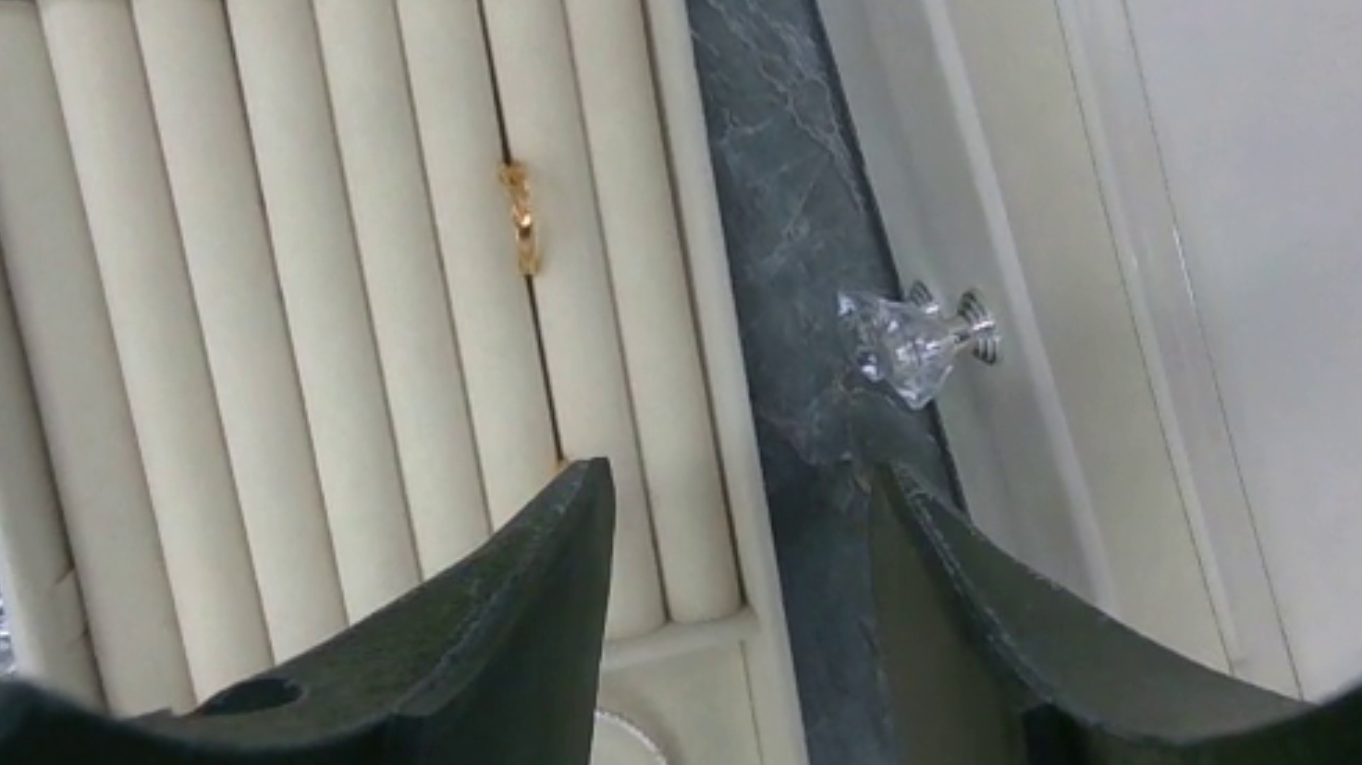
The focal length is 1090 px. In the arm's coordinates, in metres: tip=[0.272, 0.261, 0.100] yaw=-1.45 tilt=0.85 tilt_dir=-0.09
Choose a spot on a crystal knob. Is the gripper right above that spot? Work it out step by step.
Crystal knob: pixel (911, 342)
Spot straight below the gripper: (663, 427)
Offset right in the picture ≈ 0.037 m
Offset up in the picture ≈ 0.019 m
Picture right, in the arm's axes = (cos(yaw), sin(yaw)) = (cos(-1.45), sin(-1.45)) = (0.121, -0.993)
Picture up, in the arm's axes = (-sin(yaw), cos(yaw)) = (0.993, 0.121)
Move = offset right × picture right + offset up × picture up = 0.037 × (0.121, -0.993) + 0.019 × (0.993, 0.121) = (0.023, -0.034) m
New position = tip + move = (0.272, 0.261) + (0.023, -0.034) = (0.295, 0.227) m
Distance to move = √(0.023² + (-0.034)²) = 0.041 m
Lined up (within 0.02 m)? 0.041 ≥ 0.02, so no
